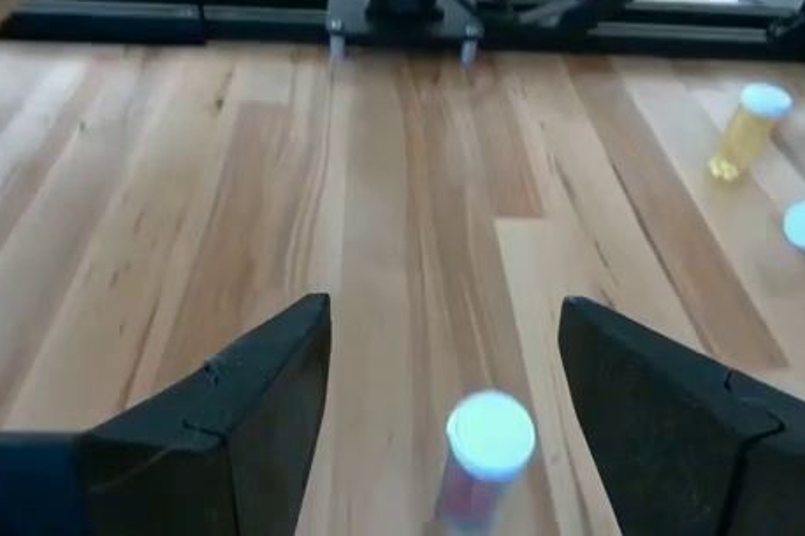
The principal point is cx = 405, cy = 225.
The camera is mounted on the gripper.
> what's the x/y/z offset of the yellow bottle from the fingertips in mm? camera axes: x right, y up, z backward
(199, 78, -234)
